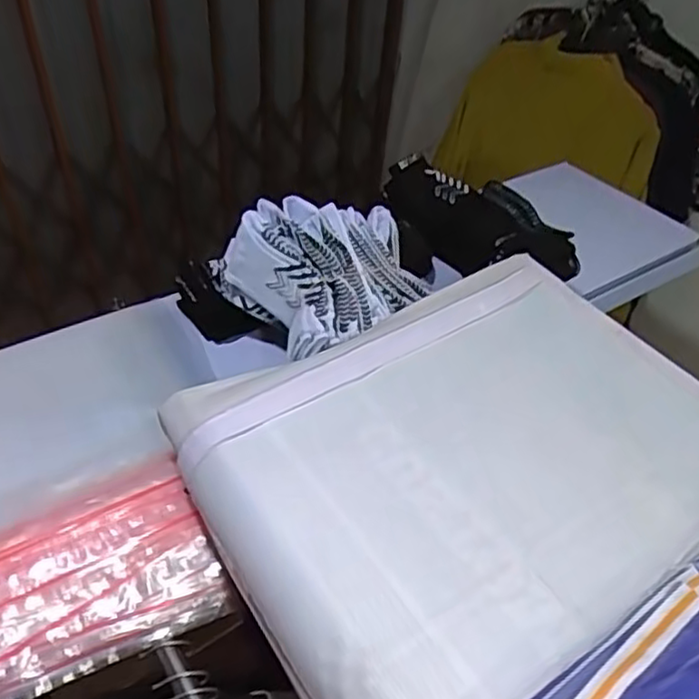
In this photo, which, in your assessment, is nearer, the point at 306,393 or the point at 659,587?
the point at 659,587

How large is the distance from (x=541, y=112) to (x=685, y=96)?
25.7 centimetres

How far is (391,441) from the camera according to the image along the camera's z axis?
0.613 m

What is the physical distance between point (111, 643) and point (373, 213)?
1.800ft

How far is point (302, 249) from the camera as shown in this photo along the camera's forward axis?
0.721 meters

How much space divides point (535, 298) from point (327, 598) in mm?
387

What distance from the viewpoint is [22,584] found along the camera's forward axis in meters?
0.584

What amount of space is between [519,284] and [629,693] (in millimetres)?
415

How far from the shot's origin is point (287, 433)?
0.613m

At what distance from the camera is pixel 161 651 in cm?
60.1

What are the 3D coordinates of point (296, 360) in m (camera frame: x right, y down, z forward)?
(-0.053, 0.011, 0.682)

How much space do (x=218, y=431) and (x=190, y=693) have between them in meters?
0.220

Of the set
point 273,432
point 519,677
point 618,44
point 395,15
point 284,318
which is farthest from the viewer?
point 395,15

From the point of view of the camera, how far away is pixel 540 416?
25.39 inches

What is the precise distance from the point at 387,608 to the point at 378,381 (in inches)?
8.62

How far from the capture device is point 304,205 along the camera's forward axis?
75.2 centimetres

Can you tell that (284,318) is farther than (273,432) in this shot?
Yes

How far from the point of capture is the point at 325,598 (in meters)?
0.515

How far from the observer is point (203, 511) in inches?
22.89

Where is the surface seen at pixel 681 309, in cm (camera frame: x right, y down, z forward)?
(73.1, -8.7, 154.9)

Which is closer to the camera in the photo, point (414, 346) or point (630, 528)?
point (630, 528)

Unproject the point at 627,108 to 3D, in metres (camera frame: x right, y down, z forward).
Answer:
(0.515, -0.446, 1.305)

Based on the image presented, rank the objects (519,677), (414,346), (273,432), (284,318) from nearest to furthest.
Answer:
(519,677), (273,432), (414,346), (284,318)
